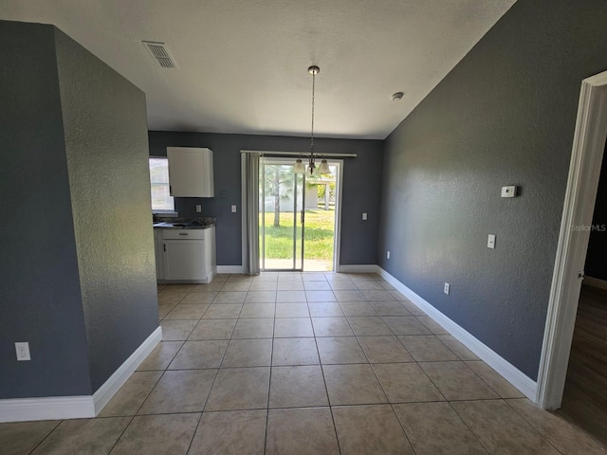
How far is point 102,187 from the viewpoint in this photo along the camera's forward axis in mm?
1587

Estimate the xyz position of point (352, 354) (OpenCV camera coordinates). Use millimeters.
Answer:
(439, 1145, 2150)

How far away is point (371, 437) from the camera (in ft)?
4.58

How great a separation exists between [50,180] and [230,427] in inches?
69.0

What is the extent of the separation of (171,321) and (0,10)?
2821mm

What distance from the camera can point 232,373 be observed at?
189cm

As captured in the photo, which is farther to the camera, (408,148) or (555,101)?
(408,148)

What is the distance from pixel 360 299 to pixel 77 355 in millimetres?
2930

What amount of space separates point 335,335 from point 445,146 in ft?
7.79

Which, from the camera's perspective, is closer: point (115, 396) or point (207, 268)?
point (115, 396)

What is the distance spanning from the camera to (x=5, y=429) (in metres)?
1.41

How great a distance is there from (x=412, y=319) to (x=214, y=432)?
2285mm

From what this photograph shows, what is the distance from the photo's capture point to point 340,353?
2176 mm

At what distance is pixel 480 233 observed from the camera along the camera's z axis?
218cm

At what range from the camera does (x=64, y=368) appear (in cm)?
147

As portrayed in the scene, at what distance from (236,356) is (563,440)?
7.27ft

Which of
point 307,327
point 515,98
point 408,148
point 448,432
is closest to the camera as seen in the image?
point 448,432

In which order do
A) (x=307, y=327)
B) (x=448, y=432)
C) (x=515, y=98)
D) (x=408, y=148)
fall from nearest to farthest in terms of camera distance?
1. (x=448, y=432)
2. (x=515, y=98)
3. (x=307, y=327)
4. (x=408, y=148)

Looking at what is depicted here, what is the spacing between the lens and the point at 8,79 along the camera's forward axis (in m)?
1.27

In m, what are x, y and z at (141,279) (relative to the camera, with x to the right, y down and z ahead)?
(-1.37, 0.44, 2.03)

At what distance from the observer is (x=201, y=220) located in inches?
161

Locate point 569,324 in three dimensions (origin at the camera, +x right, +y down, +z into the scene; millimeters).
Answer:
(1719, 628, 1548)
